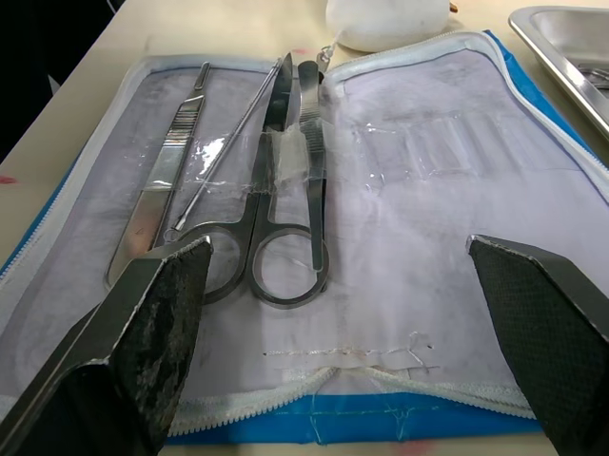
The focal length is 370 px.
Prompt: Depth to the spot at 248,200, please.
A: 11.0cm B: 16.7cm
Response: A

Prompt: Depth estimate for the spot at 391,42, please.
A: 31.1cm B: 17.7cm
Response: B

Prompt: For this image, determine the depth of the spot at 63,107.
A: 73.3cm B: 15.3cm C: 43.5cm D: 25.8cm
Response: B

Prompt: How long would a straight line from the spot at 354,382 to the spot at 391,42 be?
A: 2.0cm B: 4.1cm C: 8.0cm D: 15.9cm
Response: D

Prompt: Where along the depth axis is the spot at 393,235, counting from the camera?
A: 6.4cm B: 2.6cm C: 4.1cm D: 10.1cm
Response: D

